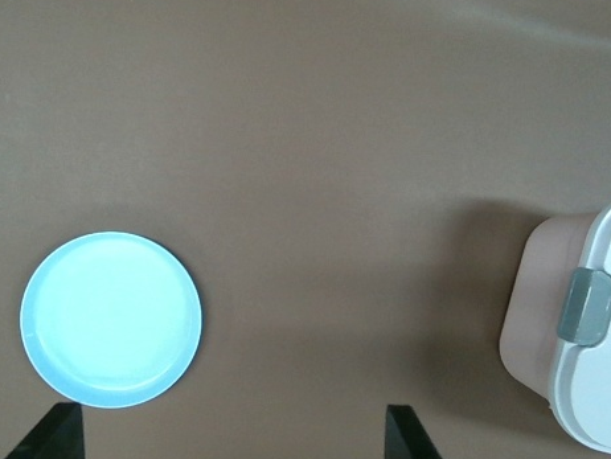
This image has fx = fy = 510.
the blue plate width: 18.6 cm.
camera-to-blue plate distance: 54.7 cm.
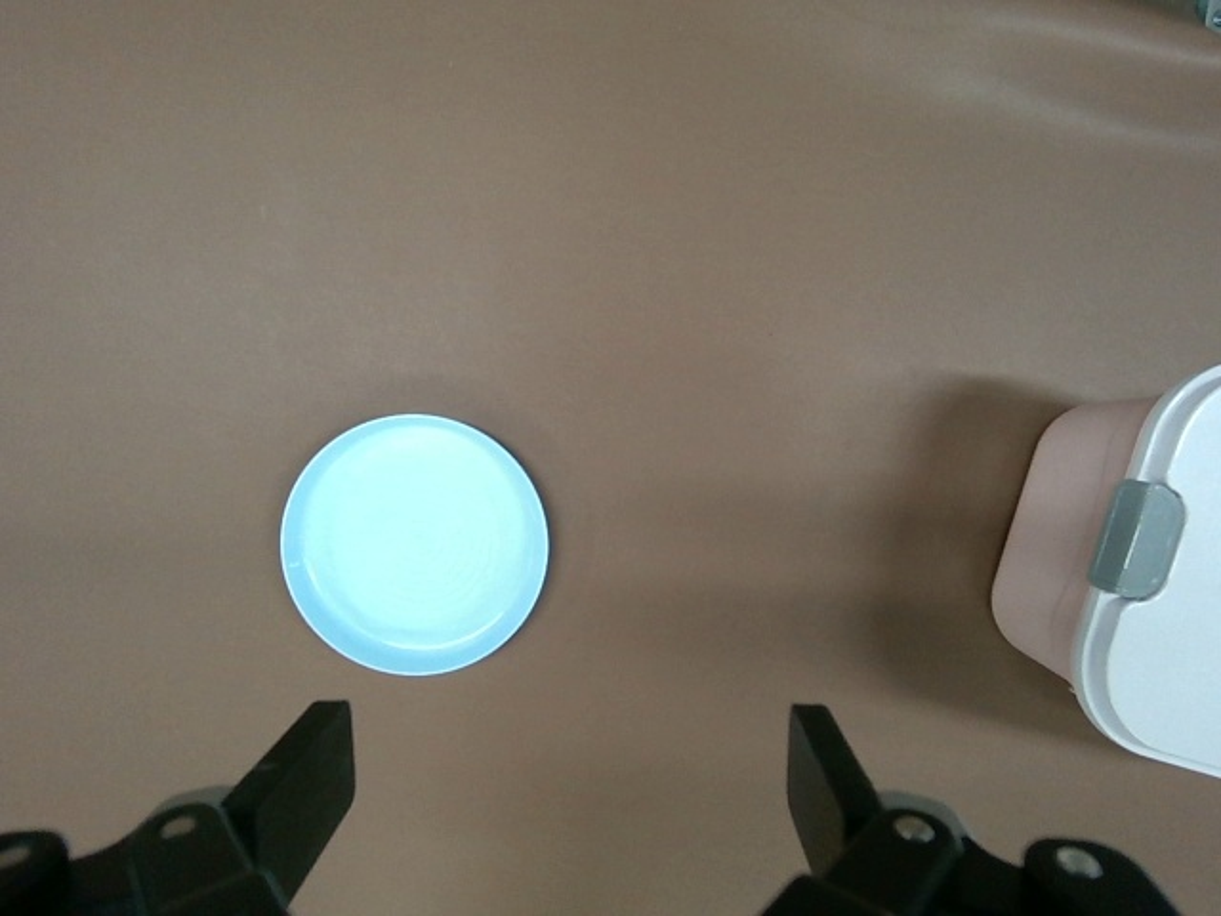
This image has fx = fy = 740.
camera-to-blue plate distance: 53.2 cm.
